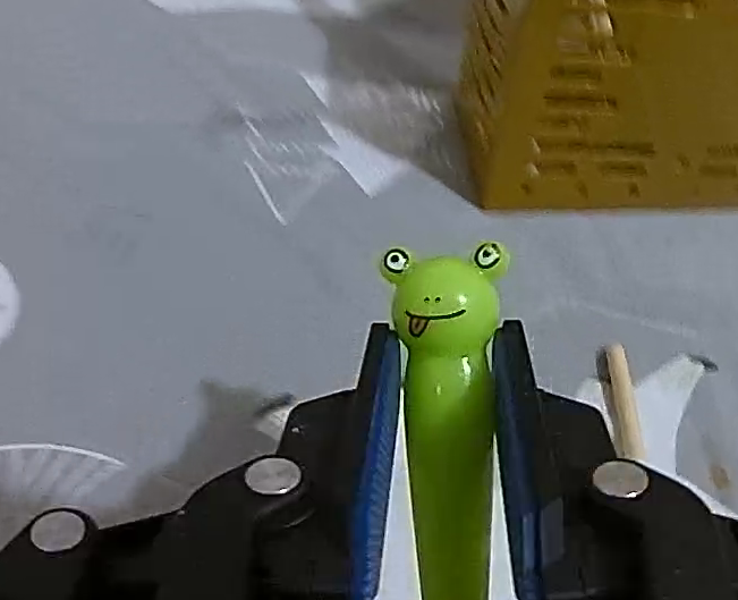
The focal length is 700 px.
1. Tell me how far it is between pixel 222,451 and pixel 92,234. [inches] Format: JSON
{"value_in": 3.9}
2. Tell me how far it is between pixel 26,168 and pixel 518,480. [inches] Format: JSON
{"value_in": 10.0}
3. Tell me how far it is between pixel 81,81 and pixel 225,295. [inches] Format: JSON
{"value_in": 5.7}
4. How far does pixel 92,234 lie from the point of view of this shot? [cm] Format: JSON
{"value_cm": 24.6}
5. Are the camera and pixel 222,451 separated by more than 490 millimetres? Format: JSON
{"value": false}
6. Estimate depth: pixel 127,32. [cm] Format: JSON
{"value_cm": 32.2}
